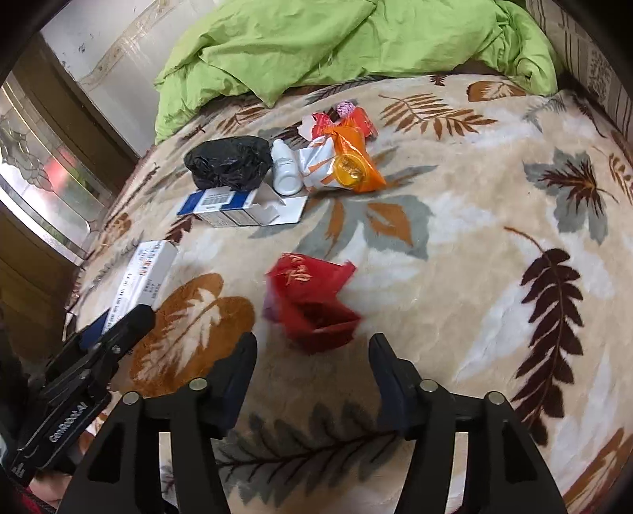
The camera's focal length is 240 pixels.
Between the spot at pixel (227, 120) and the spot at pixel (175, 202), the one that lies farther from the camera is the spot at pixel (227, 120).
The spot at pixel (454, 376) has a depth from the camera of 0.109 m.
In this photo, of the spot at pixel (186, 377) and the spot at pixel (155, 97), the one closer to the camera is the spot at pixel (186, 377).
Looking at the spot at pixel (249, 348) and the spot at pixel (237, 176), what sits nearer the lens is the spot at pixel (249, 348).
The 3D distance between the spot at pixel (155, 97) and the spot at pixel (454, 376) comes to 1.227 m.
In the real scene, the spot at pixel (237, 176) and the spot at pixel (186, 377) are separated by 0.169 m, point to point.
